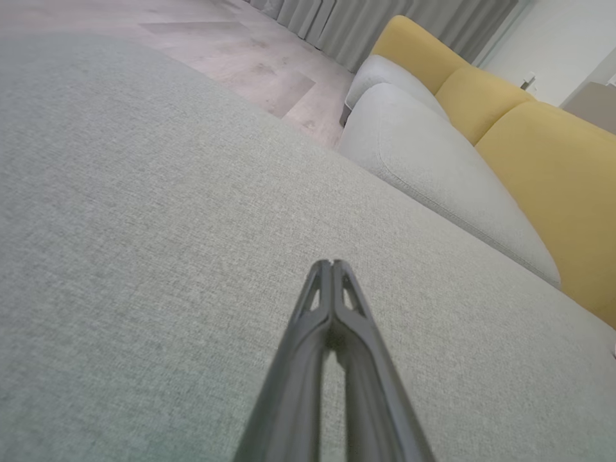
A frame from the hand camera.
From the viewpoint of this photo, the yellow backrest at [593, 192] is 78 centimeters away.
The camera sees point [110, 185] at a depth of 19 centimeters.
From the yellow backrest at [593, 192] to point [233, 331] it is 102 centimeters.
Looking at point [233, 331] and point [365, 34], the one further back is point [365, 34].
From the viewpoint of this photo, point [572, 383] is 26 centimeters away.
Point [72, 335] appears at a camera distance of 13 centimeters.
The distance of point [476, 213] from point [72, 335] is about 67 centimeters.
